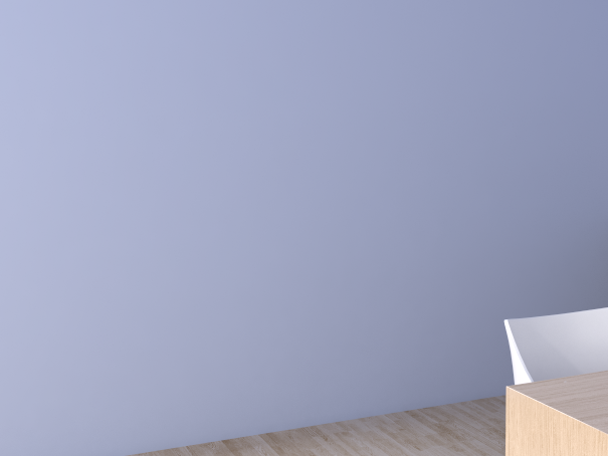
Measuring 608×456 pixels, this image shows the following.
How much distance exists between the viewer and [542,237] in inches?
159

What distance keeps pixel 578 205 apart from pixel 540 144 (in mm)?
351

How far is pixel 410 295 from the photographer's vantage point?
12.5ft

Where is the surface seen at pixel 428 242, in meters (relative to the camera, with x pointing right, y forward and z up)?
(0.52, 3.81, -0.06)

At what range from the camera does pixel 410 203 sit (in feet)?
12.3

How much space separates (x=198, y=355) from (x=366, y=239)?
2.74 ft

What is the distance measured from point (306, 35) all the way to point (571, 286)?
1.70m

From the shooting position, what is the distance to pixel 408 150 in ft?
12.2

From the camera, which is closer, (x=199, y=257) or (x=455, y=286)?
(x=199, y=257)

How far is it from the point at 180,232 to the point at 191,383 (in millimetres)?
600

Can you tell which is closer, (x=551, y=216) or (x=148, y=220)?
(x=148, y=220)

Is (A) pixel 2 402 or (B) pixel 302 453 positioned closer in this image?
(A) pixel 2 402

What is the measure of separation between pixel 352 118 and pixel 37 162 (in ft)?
4.11

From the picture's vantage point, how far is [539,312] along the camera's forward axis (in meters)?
4.08

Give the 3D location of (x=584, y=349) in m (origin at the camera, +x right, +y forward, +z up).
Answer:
(0.72, 2.35, -0.31)

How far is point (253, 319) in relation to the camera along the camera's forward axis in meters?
3.54

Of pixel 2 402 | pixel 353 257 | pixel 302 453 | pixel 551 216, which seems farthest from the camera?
pixel 551 216

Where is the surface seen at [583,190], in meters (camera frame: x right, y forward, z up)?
(1.24, 4.09, 0.17)

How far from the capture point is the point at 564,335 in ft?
7.65

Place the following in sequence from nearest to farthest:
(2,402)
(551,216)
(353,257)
1. (2,402)
2. (353,257)
3. (551,216)

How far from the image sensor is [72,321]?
10.7 feet

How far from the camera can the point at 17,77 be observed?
3072 millimetres

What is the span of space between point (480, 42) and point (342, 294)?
1200mm
